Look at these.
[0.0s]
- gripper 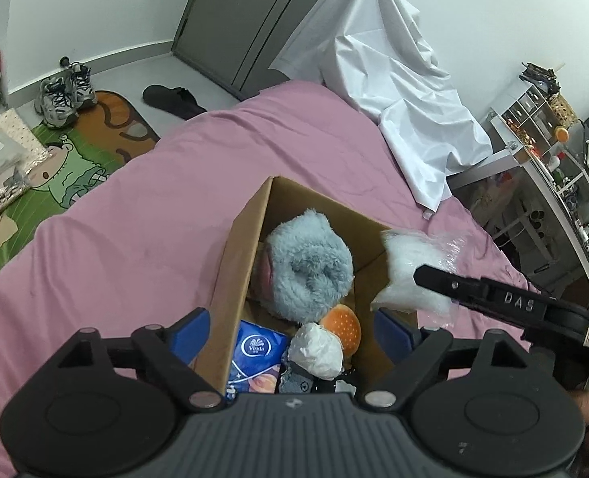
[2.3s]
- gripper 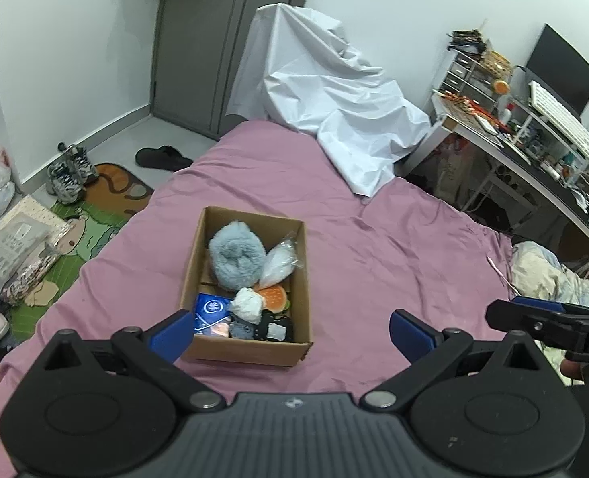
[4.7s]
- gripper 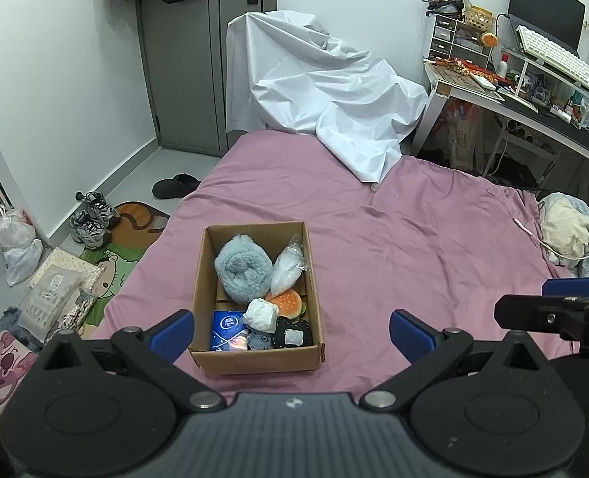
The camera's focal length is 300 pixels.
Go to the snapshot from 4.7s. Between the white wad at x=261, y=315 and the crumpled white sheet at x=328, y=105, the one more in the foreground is the white wad.
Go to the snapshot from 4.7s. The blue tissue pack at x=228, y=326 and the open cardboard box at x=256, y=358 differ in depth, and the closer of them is the open cardboard box.
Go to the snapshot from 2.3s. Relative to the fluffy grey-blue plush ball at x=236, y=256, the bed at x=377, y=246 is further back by 19.0 centimetres.
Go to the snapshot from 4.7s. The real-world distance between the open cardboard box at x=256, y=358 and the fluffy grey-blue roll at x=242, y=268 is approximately 13.8 centimetres.
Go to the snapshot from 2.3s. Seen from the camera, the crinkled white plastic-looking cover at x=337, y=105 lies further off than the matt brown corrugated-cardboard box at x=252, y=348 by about 56.6 centimetres.
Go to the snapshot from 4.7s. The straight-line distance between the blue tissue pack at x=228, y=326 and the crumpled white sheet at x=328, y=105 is 72.5 centimetres.
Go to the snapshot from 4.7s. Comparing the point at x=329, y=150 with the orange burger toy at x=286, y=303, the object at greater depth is the point at x=329, y=150.
